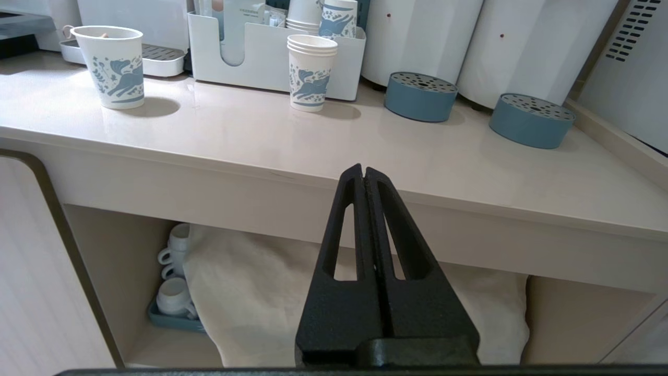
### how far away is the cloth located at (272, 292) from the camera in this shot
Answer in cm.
67.2

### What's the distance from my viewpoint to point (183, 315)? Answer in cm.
71.7

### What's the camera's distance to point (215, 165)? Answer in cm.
37.8

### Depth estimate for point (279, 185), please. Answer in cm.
38.7

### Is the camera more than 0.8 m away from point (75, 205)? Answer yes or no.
No

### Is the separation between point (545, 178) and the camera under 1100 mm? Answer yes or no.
Yes

